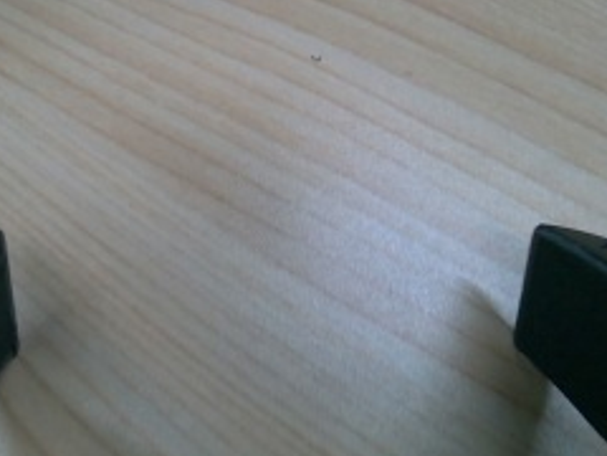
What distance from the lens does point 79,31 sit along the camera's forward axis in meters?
0.122

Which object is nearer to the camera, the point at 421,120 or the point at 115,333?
the point at 115,333

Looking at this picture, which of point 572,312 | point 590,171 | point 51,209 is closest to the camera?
point 572,312

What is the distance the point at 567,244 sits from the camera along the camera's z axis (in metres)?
0.083

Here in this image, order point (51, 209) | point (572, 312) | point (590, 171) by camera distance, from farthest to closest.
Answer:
point (590, 171), point (51, 209), point (572, 312)

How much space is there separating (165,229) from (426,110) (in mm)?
63

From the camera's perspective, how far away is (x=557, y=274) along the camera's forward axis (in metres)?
0.085

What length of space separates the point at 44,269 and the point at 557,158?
0.108 m

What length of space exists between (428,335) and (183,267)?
0.047m

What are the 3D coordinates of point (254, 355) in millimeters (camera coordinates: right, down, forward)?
(-9, 23, 99)

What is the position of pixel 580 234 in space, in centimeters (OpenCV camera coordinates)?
(4.0, 0.1, 8.7)

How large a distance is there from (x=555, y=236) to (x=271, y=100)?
6.3 cm

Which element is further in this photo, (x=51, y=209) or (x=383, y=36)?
(x=383, y=36)

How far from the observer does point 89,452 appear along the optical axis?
89 mm

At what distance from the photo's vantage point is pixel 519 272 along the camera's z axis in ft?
0.371

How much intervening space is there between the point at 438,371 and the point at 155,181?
0.064 metres

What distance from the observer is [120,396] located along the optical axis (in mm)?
93

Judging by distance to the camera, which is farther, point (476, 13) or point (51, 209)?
point (476, 13)

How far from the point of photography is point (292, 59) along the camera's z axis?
127mm

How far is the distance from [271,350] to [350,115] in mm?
54

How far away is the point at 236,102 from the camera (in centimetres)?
12.0

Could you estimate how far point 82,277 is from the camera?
100 millimetres

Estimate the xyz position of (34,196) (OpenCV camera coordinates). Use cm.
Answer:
(-5.5, -0.6, 10.5)
